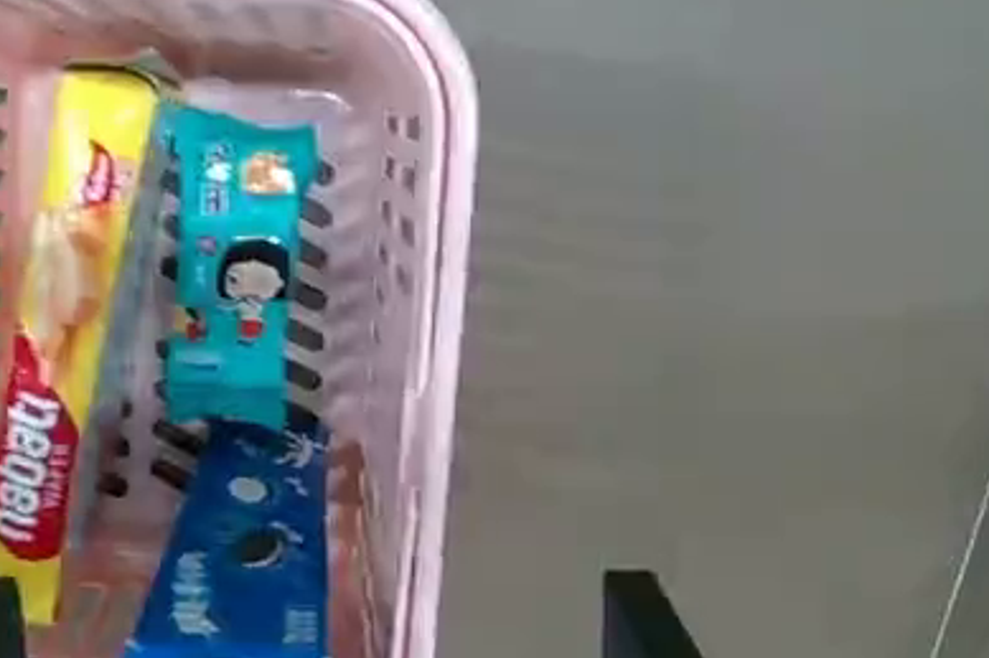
> How far are the pincers' tips from the blue packet @ (225, 654)?
Approximately 0.127 meters.
> Say the move that gets the fingers lined up with the pink basket @ (425, 285).
0.022 meters right / 0.026 meters up.
> What direction, left or right, puts the gripper in line with the teal packet @ (235, 268)?
Left.
> I need to line up with the yellow packet @ (52, 415). How far sideways?
0.104 meters left.
> Wrist camera view: which way, up or down, to aim the gripper at the teal packet @ (235, 268)?
Up.
> distance camera the teal packet @ (235, 268)
Approximately 0.394 meters.
